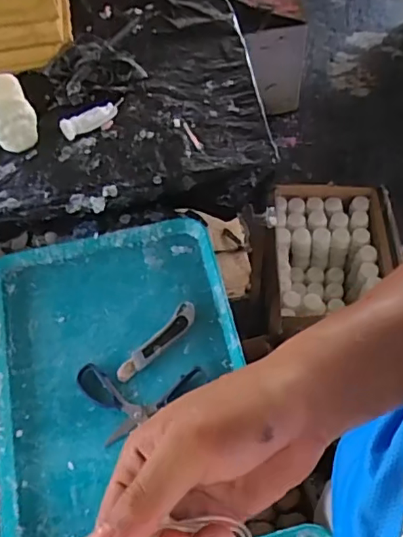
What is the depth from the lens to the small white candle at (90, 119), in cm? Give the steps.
Edges: (59, 127), (122, 100)
Real size parallel to the image plane ≈ 11.7 cm
Size in pixels = sqrt((122 - 59)^2 + (127 - 100)^2) = 69 px
Focal length ≈ 530 px
Depth = focal length * real size / size in pixels = 530 * 11.7 / 69 = 89.9 cm
